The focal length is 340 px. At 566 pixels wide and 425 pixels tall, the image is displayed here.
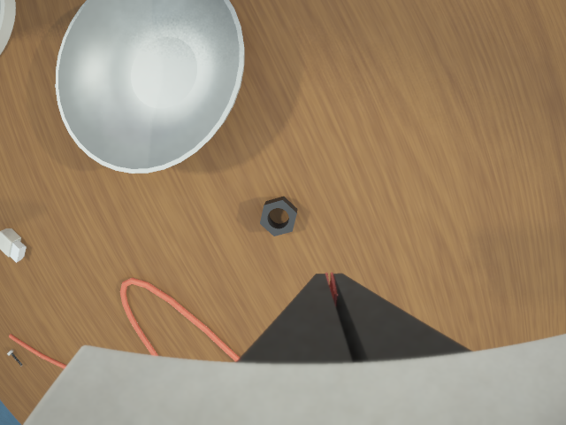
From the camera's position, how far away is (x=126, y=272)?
29.7cm

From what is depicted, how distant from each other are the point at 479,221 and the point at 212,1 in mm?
275

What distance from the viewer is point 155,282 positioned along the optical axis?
0.30 metres

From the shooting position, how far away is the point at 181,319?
30.6cm

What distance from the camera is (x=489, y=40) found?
221mm

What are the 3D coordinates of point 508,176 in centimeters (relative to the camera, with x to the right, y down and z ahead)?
(19.3, -3.1, 24.9)

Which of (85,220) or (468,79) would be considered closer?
(468,79)

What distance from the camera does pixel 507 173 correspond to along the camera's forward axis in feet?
0.82

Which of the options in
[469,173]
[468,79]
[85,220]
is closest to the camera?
[468,79]

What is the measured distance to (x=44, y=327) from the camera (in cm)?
33.0

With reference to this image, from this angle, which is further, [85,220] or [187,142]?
[85,220]

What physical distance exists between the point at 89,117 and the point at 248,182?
0.14 meters

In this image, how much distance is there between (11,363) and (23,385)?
0.140 feet

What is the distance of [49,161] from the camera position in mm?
274

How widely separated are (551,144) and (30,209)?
1.664 feet

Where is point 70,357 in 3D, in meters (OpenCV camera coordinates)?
(-0.261, 0.174, 0.338)

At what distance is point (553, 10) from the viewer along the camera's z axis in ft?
0.67

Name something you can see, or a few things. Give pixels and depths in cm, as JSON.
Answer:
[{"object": "plug", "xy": [11, 244], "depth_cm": 28.5}, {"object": "bolt", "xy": [12, 354], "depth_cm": 34.5}, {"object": "bowl", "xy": [149, 79], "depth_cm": 24.6}, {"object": "nut", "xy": [273, 225], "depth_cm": 26.6}]
